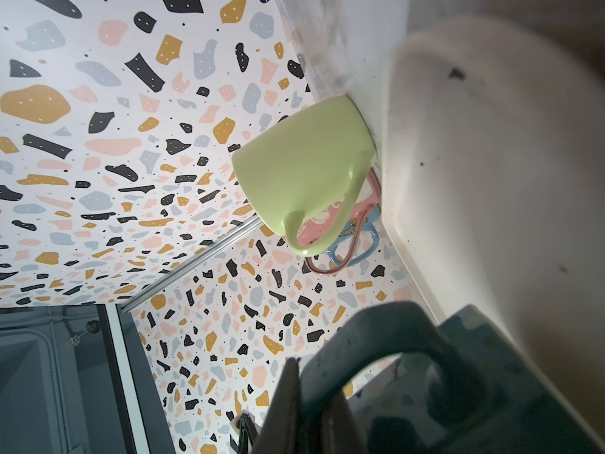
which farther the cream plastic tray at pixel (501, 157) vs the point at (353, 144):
the point at (353, 144)
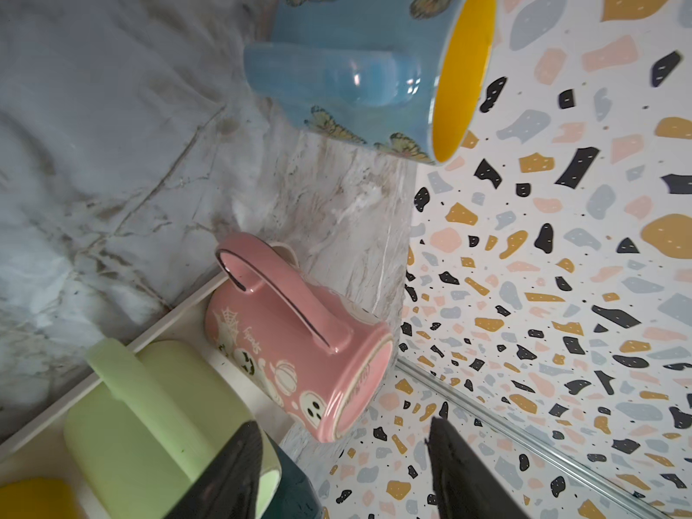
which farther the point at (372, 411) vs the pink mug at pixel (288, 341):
the point at (372, 411)
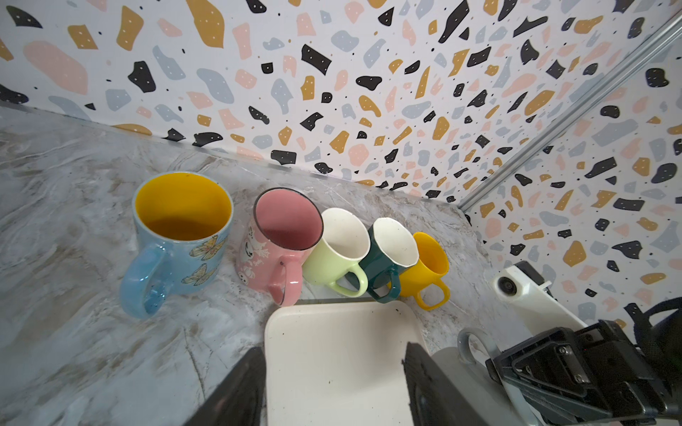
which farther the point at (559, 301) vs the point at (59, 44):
the point at (559, 301)
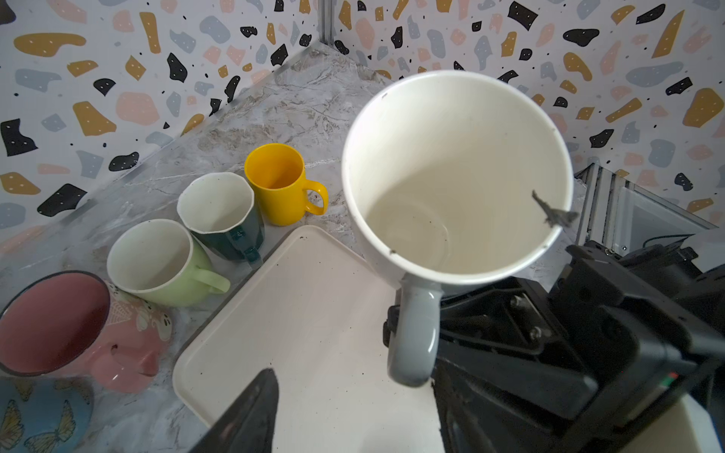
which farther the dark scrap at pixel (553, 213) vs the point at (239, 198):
the point at (239, 198)
